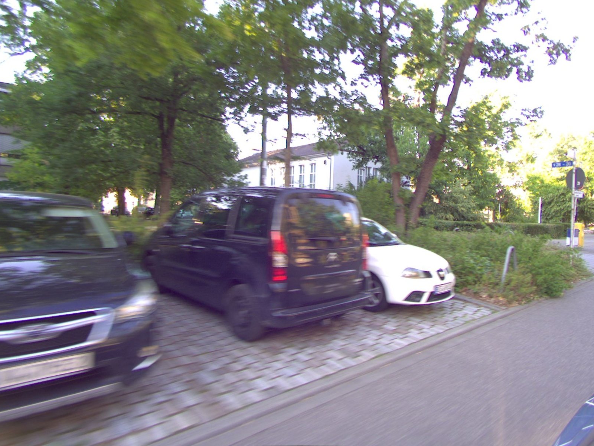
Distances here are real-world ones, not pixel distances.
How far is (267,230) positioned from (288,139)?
6529mm

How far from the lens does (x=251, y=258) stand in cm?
409

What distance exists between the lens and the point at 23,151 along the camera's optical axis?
72.4ft

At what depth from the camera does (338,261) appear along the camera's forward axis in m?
4.43

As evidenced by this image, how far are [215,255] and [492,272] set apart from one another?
18.3 feet

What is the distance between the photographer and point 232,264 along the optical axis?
430 cm

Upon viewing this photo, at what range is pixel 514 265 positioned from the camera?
26.5ft

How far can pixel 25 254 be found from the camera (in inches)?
117

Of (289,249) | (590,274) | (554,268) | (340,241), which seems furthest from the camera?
(590,274)

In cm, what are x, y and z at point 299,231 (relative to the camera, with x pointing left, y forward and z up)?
(-3, 403, -9)

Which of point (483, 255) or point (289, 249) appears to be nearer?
point (289, 249)

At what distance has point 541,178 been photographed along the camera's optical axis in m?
31.4

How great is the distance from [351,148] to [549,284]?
2288 centimetres

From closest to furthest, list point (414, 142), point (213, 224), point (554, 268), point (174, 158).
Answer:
point (213, 224)
point (554, 268)
point (174, 158)
point (414, 142)

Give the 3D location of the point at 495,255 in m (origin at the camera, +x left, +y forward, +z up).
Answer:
(-4.67, 8.61, -0.73)

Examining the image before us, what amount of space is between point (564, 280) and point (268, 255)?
818cm

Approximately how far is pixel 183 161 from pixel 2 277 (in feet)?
45.9

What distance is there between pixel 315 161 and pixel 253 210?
33068 mm

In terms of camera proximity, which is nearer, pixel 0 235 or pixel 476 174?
pixel 0 235

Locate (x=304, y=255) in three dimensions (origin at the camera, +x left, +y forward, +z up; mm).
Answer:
(-79, 4076, -347)

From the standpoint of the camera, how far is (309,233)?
420 cm

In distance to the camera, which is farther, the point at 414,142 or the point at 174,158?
the point at 414,142

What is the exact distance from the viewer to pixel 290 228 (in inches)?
156
